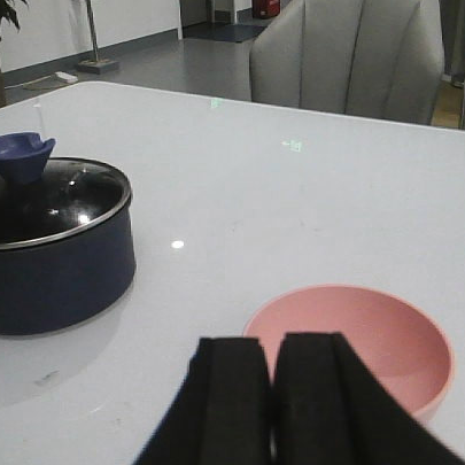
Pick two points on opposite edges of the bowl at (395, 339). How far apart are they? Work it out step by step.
Physical size ≈ 13.3 cm
Edge pixels: (258, 311), (453, 373)
Size in pixels = √((453 - 258)² + (373 - 311)²) = 205 px
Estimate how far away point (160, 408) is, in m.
0.399
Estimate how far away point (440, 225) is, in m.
0.629
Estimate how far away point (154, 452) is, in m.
0.077
